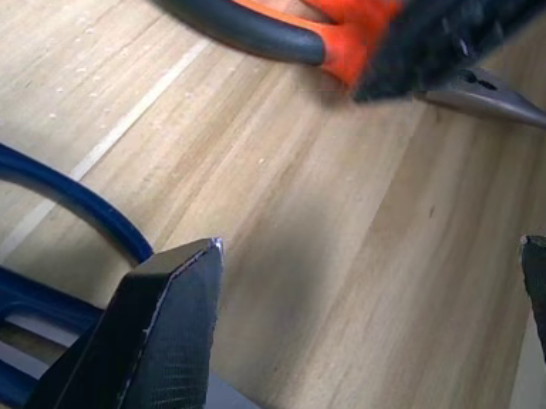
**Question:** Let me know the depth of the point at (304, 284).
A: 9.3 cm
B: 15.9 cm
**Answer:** B

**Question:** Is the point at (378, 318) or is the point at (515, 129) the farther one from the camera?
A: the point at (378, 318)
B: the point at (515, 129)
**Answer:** B

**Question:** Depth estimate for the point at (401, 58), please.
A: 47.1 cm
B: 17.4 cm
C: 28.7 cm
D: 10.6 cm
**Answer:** B

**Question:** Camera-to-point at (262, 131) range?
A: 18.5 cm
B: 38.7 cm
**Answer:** A

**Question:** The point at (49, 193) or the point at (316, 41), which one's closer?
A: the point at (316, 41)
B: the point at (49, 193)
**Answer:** B

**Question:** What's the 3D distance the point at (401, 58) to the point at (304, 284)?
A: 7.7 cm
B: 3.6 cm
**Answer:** A

